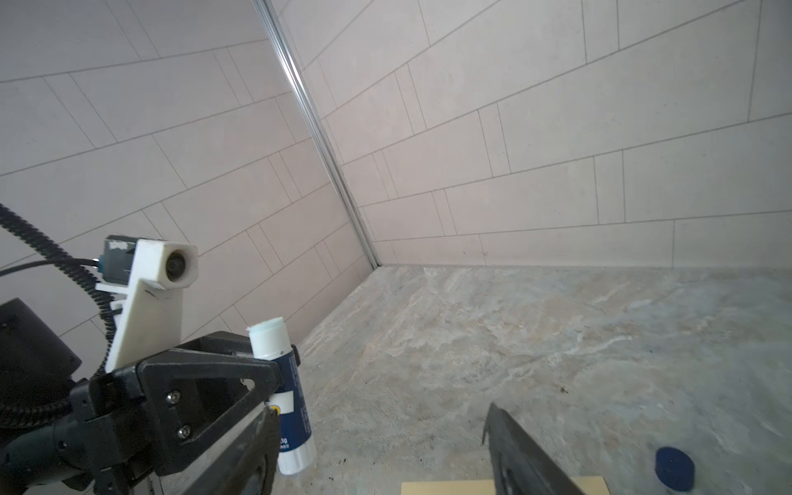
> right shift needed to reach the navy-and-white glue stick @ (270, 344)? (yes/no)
No.
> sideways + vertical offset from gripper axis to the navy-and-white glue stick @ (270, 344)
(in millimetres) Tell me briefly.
It's 69 millimetres to the left and 35 millimetres down.
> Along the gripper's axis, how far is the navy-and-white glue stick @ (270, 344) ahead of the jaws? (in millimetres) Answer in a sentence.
The forward offset of the navy-and-white glue stick @ (270, 344) from the gripper's fingertips along the gripper's pointing direction is 78 millimetres.
